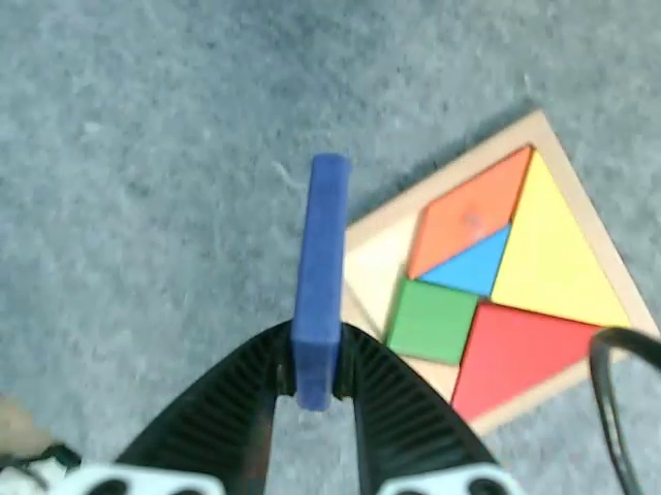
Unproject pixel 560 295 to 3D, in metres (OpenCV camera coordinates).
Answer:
(0.098, 0.021, 0.210)

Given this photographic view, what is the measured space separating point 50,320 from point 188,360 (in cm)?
6.7

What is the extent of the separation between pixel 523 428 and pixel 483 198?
0.12 metres

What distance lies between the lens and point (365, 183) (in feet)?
0.69

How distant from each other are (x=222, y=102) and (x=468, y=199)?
11.4cm

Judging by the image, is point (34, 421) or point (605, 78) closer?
point (605, 78)

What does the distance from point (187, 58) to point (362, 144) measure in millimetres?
83

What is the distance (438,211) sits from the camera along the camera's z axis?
0.665 feet

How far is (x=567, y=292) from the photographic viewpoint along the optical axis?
0.21 m

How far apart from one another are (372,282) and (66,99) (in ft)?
0.51

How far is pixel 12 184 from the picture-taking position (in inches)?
8.21

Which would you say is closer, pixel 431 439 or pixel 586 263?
pixel 431 439

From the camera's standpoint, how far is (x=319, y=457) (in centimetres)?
23.8

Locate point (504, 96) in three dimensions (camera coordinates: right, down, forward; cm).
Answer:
(7.1, -6.6, 20.3)

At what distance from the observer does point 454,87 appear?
0.662 ft

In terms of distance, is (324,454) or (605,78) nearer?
(605,78)

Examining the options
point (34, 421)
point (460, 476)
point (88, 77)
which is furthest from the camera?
point (34, 421)

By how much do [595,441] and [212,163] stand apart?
0.761ft

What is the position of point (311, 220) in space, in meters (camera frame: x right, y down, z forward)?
(-0.007, -0.006, 0.102)

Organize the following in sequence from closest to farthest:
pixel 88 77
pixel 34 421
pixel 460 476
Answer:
pixel 460 476 < pixel 88 77 < pixel 34 421

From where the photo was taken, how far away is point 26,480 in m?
0.23

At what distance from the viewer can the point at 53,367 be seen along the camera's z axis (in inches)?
8.90

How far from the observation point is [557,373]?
220mm
